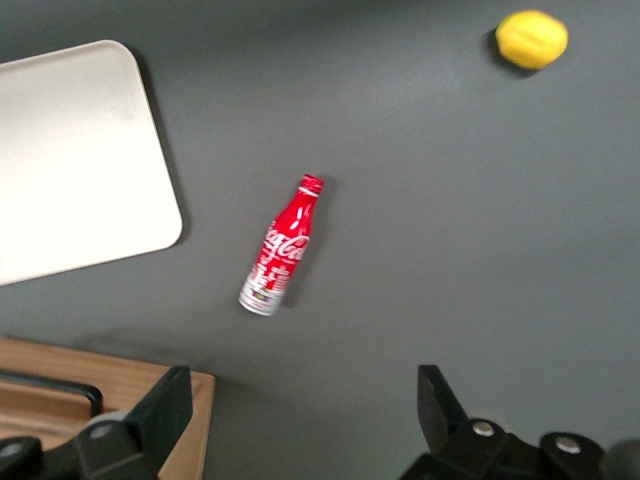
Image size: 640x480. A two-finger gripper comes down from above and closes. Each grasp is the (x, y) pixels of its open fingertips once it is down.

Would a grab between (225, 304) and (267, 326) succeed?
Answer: No

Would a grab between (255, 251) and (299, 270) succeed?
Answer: Yes

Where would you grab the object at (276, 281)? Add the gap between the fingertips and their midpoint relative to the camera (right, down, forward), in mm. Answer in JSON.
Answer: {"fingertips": [[260, 232], [310, 254]], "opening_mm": 71, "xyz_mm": [-50, 4, 500]}

